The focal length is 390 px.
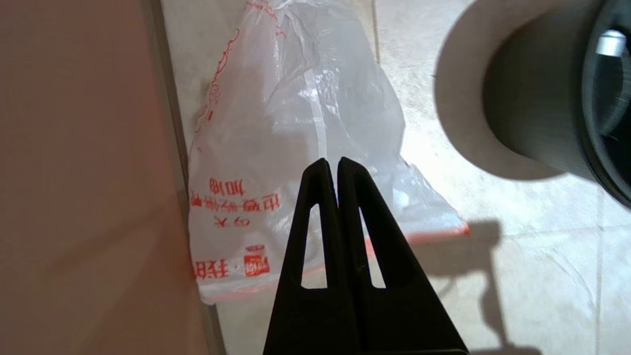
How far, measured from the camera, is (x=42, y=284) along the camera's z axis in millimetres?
296

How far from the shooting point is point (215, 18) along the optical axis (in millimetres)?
568

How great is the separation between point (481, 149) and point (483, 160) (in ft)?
0.053

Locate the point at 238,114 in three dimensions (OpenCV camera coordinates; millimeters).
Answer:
(-91, -73, 451)

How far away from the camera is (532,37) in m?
0.432

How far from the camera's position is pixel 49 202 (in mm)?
312

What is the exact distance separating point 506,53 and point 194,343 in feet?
1.905

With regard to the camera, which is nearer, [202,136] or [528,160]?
[202,136]

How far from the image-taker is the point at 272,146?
1.503 ft

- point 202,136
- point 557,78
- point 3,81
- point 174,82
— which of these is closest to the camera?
point 3,81

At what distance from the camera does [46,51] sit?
32.6 centimetres

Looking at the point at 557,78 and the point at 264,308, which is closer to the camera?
the point at 557,78

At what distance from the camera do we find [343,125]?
1.491ft

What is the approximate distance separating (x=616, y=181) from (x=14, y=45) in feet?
1.582

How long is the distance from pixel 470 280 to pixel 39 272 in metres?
0.572

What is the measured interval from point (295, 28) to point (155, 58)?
0.688ft

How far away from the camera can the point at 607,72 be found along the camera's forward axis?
0.555 m

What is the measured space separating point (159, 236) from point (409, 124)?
1.254ft

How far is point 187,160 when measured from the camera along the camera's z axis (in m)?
0.593

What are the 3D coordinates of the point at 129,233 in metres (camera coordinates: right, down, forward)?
(-0.208, 0.062, 0.422)

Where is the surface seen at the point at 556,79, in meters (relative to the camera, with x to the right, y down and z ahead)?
(0.208, -0.085, 0.349)

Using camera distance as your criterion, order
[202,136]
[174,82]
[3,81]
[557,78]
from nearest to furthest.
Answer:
[3,81] → [557,78] → [202,136] → [174,82]

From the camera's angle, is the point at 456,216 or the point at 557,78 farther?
the point at 456,216
